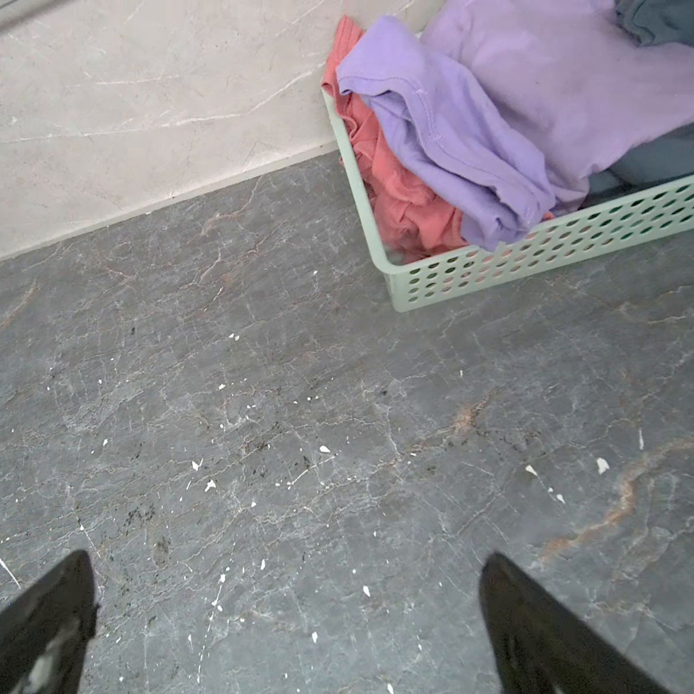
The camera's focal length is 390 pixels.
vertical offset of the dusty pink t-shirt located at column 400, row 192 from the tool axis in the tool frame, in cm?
Up by 4.9cm
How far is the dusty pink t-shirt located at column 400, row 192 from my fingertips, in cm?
About 30.9cm
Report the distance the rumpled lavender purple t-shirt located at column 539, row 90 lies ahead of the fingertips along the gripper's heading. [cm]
About 31.3cm
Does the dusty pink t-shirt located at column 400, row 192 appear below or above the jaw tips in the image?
Above
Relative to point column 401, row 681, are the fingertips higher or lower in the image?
Higher
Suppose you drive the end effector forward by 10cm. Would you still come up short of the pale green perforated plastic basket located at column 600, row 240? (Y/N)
Y
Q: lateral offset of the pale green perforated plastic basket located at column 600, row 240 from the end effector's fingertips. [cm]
Right by 25.9cm
